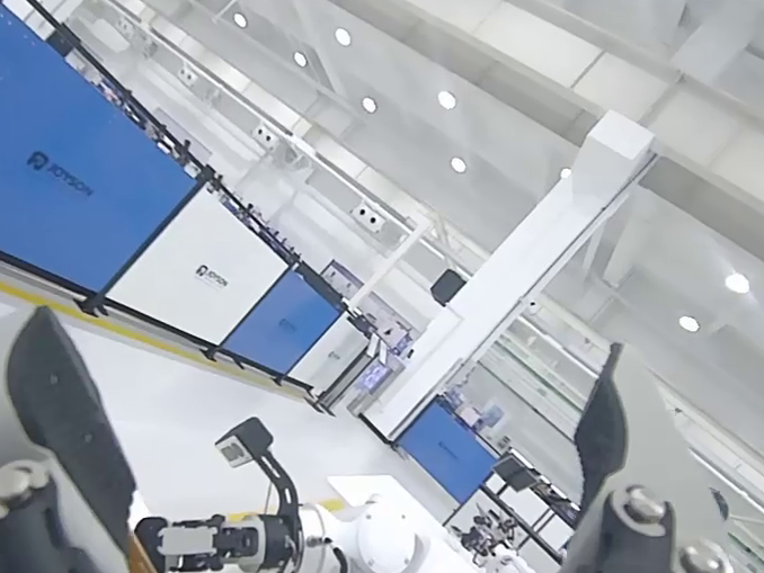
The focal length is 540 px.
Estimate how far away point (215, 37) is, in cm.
847.7
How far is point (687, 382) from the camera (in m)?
7.56
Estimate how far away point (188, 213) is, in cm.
344.1
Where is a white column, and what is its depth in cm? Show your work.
Location: (611, 160)
Endpoints: (383, 431), (638, 125)
Size in pixels = √((638 - 383)² + (431 - 125)²) = 398 px
True size ≈ 502.5 cm
Distance from the camera = focal length · true size / size in pixels = 540 · 502.5 / 398 = 681.8 cm
